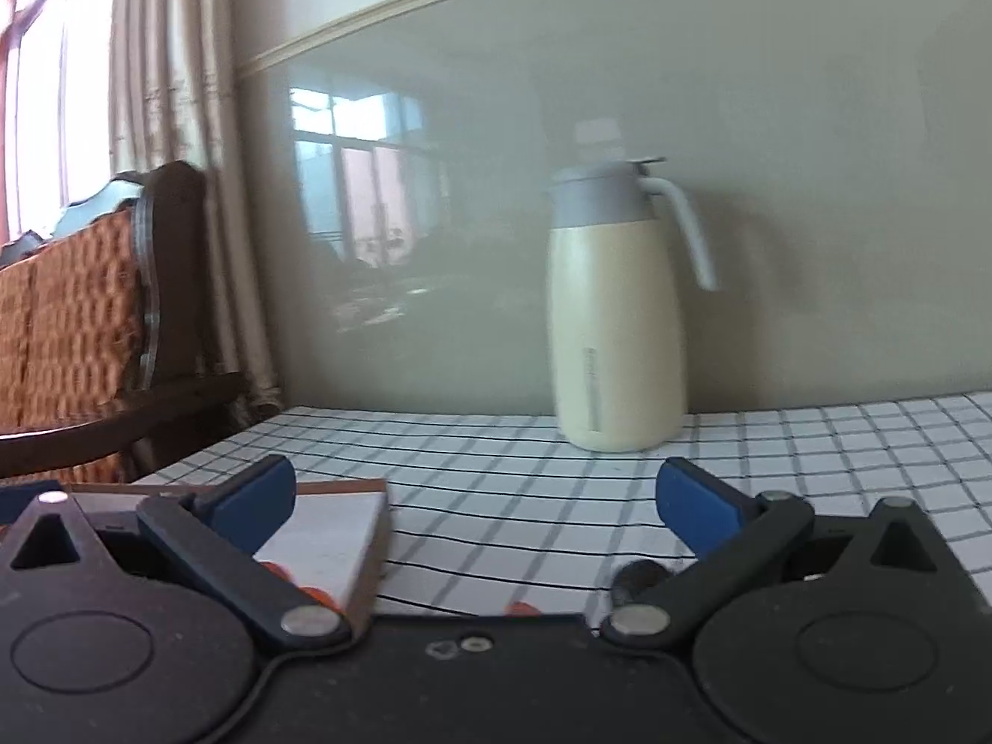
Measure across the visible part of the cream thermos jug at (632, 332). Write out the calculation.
True span ≈ 27.1 cm
Opposite edges: (632, 162), (632, 450)
Span in the image = 450 − 162 = 288 px
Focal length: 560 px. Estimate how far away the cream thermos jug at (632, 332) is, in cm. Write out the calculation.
Depth = focal length × true span / span in the image = 560 × 27.1 / 288 = 52.7 cm
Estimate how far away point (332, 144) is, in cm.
76.1
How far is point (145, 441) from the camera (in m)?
0.67
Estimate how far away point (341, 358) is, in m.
0.81
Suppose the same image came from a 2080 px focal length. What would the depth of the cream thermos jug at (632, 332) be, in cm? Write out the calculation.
Depth = focal length × true span / span in the image = 2080 × 27.1 / 288 = 195.7 cm
